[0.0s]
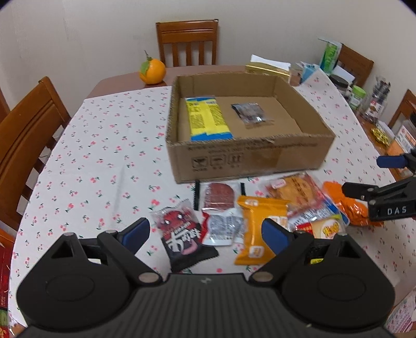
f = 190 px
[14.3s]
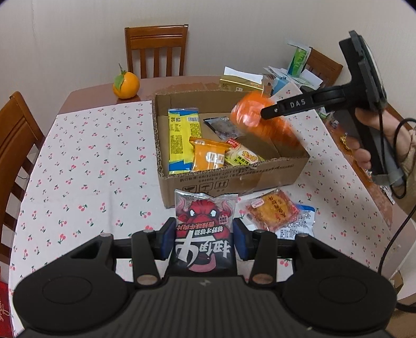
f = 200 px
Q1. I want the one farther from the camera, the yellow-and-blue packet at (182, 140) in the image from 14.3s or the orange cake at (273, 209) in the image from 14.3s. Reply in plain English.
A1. Probably the yellow-and-blue packet.

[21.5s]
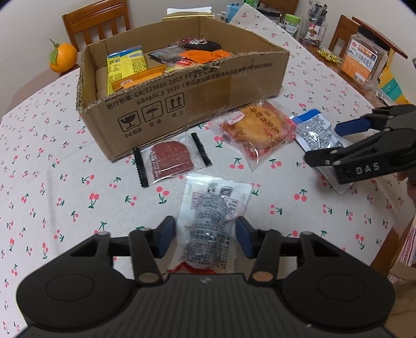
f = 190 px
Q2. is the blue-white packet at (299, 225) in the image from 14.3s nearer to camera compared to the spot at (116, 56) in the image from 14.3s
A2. yes

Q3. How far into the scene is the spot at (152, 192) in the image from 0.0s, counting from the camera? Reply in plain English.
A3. It's 0.275 m away.

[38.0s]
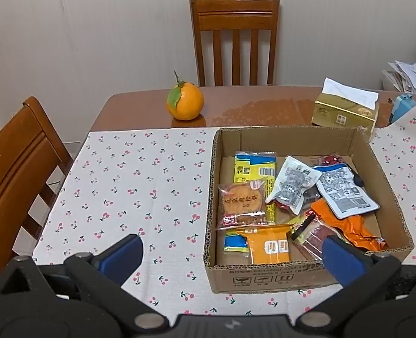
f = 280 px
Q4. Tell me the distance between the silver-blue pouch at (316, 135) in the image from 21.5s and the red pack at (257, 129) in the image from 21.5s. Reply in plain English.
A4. Best guess: 0.086 m.

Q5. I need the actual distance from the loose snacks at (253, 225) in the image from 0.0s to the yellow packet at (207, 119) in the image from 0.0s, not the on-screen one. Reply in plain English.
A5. My estimate is 0.209 m.

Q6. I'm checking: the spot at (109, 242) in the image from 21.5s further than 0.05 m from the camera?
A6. yes

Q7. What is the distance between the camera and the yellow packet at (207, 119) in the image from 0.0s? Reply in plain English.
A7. I'd estimate 0.334 m.

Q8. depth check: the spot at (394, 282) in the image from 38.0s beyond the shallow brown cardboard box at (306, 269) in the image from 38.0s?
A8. no

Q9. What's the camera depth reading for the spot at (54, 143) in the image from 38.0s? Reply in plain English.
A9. Looks like 0.548 m.

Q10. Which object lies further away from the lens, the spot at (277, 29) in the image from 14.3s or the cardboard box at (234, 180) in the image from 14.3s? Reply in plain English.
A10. I think the spot at (277, 29) in the image from 14.3s.

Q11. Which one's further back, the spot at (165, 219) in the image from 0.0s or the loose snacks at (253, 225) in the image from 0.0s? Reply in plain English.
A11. That's the spot at (165, 219) in the image from 0.0s.

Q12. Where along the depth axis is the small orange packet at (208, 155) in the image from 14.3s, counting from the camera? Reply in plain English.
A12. Its depth is about 0.306 m.

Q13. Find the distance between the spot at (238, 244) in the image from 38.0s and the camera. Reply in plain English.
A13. I'd say 0.354 m.

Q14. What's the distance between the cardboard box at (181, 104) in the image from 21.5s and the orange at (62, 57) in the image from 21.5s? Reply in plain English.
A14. Approximately 0.397 m.

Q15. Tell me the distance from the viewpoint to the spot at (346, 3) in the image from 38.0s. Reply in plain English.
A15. It's about 1.019 m away.

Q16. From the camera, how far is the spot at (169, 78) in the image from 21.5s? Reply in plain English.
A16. Depth: 0.152 m.

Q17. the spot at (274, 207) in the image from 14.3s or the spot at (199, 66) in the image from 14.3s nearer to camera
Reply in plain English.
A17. It looks like the spot at (274, 207) in the image from 14.3s is nearer.

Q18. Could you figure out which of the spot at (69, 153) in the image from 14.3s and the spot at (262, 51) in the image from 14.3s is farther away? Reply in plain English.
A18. It would be the spot at (262, 51) in the image from 14.3s.

